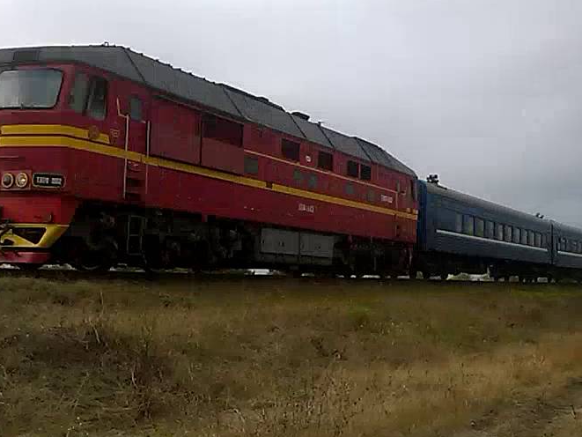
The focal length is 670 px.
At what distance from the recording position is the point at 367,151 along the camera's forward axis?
70.5ft

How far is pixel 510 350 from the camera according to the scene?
13366mm

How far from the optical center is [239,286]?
13.5m

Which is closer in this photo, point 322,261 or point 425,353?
point 425,353

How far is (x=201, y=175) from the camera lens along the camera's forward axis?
13910mm

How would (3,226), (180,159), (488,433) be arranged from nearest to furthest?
1. (488,433)
2. (3,226)
3. (180,159)

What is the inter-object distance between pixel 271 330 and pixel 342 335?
1544 millimetres

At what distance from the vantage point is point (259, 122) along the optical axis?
15.8 meters

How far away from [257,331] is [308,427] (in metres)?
4.03

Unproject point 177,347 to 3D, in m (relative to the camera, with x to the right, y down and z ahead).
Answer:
(-1.48, 1.71, 8.95)

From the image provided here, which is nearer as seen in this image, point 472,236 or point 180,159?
point 180,159

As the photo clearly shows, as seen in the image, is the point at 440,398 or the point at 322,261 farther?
the point at 322,261

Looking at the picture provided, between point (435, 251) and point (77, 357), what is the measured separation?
1925 cm

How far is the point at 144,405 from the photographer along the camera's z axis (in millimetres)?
7350

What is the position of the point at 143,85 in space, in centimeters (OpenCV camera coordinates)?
(-264, -242, 1278)

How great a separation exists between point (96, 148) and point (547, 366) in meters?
8.60

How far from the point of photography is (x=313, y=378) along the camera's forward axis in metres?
9.18

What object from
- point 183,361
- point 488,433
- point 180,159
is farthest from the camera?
point 180,159

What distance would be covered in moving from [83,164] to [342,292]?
665 cm

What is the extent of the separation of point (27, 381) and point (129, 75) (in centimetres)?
683

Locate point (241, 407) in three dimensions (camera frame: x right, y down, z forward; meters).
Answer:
(-0.57, 2.22, 7.86)

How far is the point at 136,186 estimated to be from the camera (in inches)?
491

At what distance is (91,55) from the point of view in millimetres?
12193
